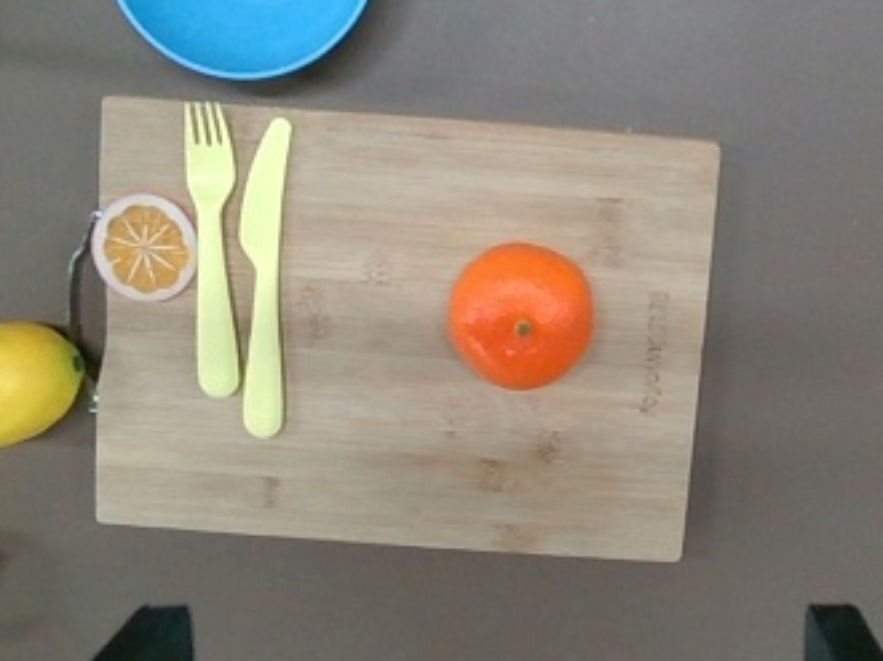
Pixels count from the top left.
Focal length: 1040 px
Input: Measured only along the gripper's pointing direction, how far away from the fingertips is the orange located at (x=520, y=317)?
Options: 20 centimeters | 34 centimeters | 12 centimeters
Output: 34 centimeters
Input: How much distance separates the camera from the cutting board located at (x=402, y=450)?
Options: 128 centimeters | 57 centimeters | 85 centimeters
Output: 57 centimeters
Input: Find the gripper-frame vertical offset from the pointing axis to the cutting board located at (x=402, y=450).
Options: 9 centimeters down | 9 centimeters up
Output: 9 centimeters down
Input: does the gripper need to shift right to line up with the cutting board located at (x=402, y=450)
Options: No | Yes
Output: No
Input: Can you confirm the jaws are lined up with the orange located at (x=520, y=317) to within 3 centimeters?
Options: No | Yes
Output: Yes
